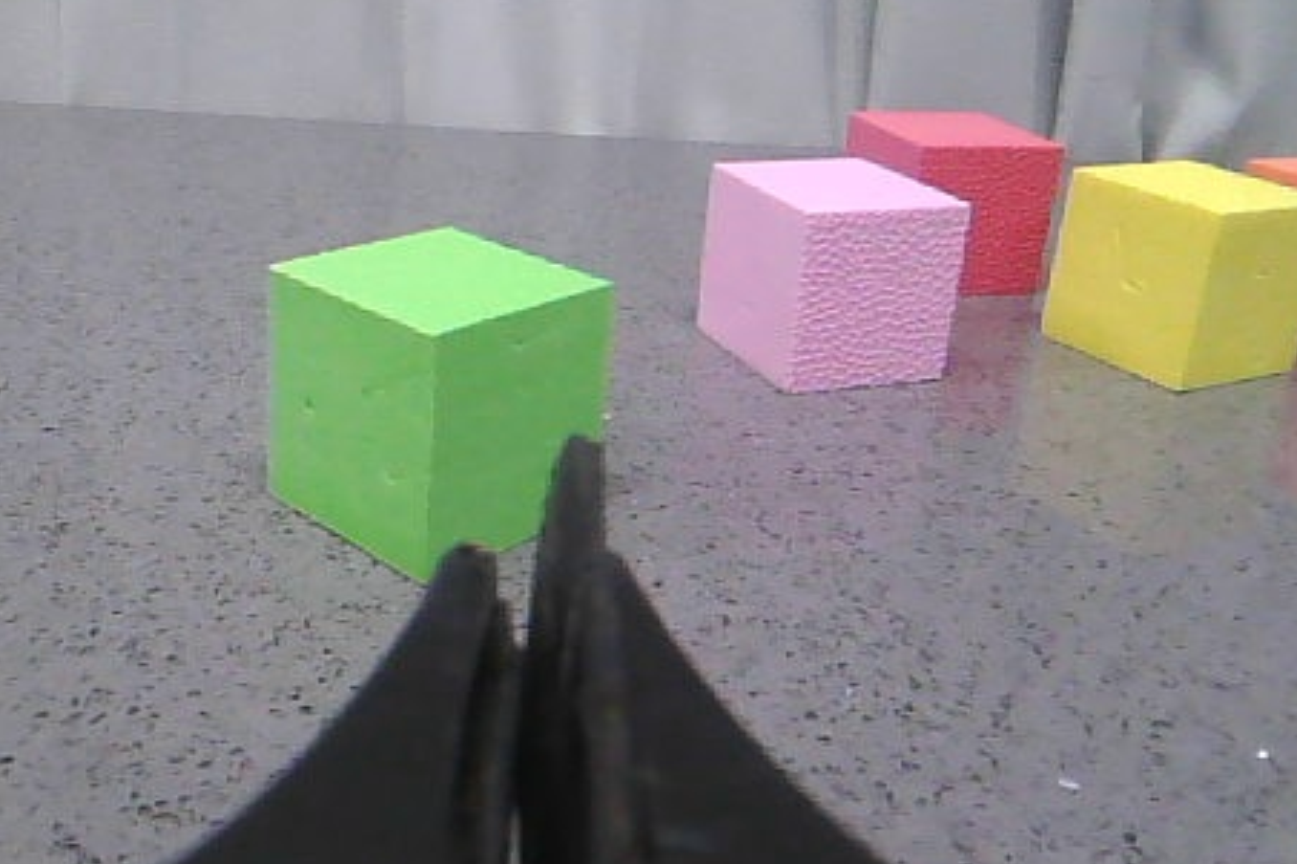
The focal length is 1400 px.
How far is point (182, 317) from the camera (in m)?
0.47
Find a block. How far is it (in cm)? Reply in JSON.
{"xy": [440, 357], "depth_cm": 30.3}
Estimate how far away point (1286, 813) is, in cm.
26.5
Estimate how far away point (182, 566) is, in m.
0.32
